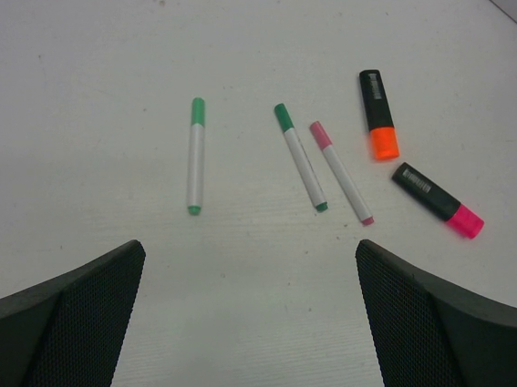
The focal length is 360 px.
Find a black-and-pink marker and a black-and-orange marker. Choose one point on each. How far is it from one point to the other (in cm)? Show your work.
Black-and-pink marker: pixel (437, 200), depth ≈ 36.9 cm
Black-and-orange marker: pixel (382, 132), depth ≈ 37.8 cm
Gap across the image ≈ 9.1 cm
Depth gap = 37.8 - 36.9 = 0.9 cm
Total distance = √(gap across the image² + depth gap²) = √(9.1² + 0.9²) = 9.1 cm
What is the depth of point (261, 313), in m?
0.34
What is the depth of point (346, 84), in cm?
40.3
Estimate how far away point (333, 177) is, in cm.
37.8
